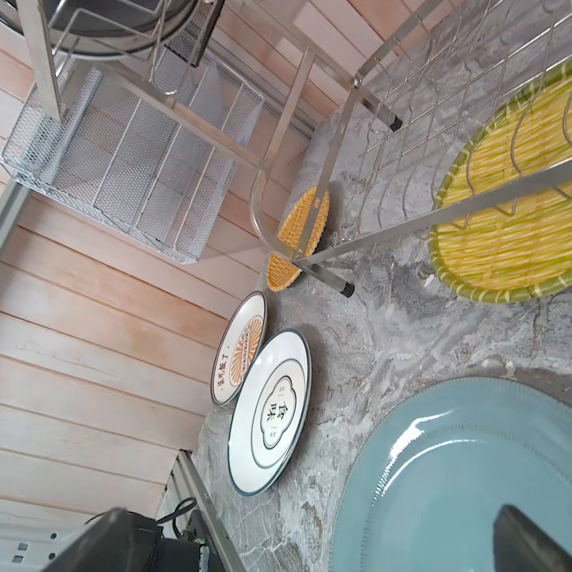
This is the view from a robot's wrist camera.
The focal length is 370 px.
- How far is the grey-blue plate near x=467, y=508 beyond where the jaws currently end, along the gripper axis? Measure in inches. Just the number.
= 3.6
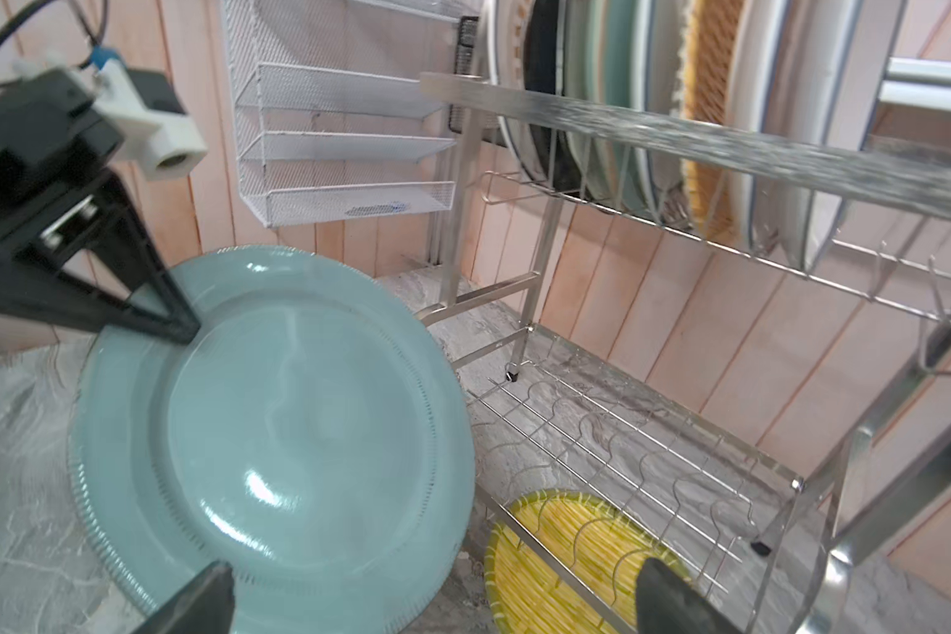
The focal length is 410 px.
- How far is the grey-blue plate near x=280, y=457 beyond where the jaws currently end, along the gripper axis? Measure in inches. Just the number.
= 4.3
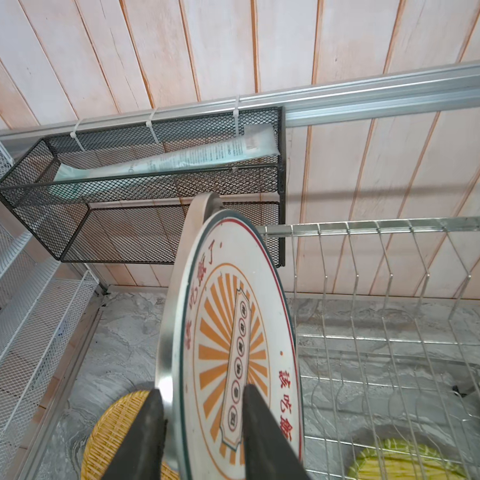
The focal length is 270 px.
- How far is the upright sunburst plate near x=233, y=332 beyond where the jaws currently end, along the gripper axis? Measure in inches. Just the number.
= 2.2
